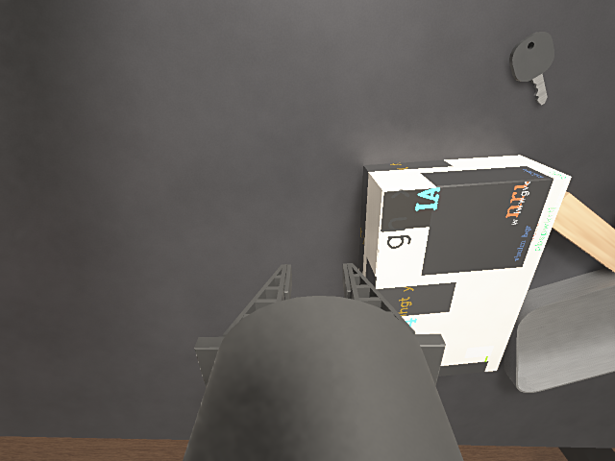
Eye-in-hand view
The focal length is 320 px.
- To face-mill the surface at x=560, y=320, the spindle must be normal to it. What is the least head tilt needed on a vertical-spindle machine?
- 0 degrees
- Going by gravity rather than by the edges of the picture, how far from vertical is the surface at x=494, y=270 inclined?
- 90 degrees
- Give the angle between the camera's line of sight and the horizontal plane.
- 60 degrees
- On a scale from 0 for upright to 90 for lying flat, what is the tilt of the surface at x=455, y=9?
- 90 degrees
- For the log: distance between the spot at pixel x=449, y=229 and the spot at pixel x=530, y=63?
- 4.5 inches
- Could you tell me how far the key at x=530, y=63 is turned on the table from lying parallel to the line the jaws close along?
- 60 degrees
